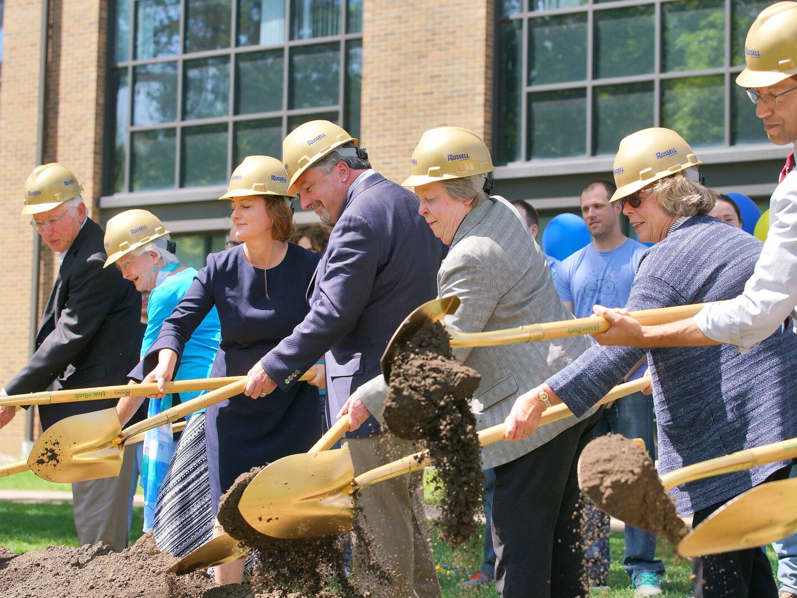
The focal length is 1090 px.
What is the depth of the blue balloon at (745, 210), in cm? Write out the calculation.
Opposite edges: (730, 192), (752, 233)
Actual size ~ 35.7 cm
Size in the image = sqrt((752 - 730)**2 + (233 - 192)**2) = 47 px
Depth = focal length * actual size / size in the image = 1090 * 35.7 / 47 = 827.9 cm
